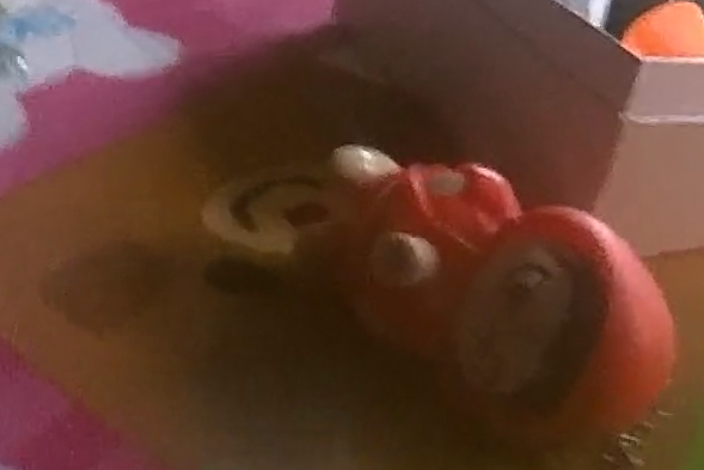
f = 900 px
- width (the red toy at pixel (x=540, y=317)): 4cm
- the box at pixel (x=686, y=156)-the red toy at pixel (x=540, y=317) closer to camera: the red toy
